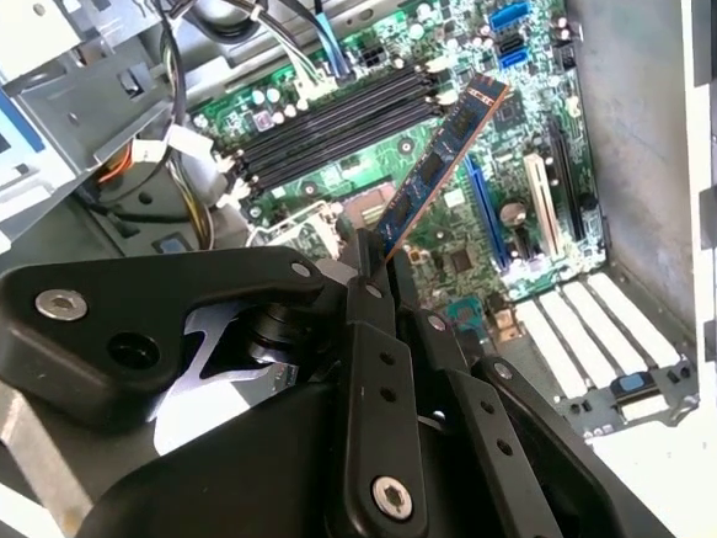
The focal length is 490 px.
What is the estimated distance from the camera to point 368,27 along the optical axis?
0.301 meters

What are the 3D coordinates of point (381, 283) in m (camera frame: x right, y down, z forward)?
(0.006, 0.004, 0.127)

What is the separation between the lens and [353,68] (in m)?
0.305

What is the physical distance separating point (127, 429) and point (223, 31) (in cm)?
29.6

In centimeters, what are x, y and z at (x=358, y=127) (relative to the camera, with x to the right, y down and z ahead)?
(0.0, -9.4, 32.5)

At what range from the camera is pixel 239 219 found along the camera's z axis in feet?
1.212

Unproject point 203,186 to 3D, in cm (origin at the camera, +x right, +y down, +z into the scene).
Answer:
(-11.2, -5.9, 35.1)

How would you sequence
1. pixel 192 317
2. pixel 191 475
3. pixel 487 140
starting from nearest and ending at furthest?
pixel 191 475 < pixel 192 317 < pixel 487 140

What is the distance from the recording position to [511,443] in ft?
0.272

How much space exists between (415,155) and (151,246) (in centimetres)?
21.3

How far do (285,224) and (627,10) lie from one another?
0.783 ft

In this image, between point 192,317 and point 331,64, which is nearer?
point 192,317

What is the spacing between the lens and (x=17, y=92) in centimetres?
17.6

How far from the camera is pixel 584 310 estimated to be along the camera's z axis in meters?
0.378

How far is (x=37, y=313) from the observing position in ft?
0.225

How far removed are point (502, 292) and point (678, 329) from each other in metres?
0.128

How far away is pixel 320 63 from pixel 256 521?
0.957 feet

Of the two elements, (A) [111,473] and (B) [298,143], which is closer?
(A) [111,473]

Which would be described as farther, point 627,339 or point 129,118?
point 627,339

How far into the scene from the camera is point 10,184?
187mm

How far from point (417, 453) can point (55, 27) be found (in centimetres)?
17.9

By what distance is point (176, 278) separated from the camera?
8.9 centimetres

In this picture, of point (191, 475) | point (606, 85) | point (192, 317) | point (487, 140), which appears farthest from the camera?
point (487, 140)
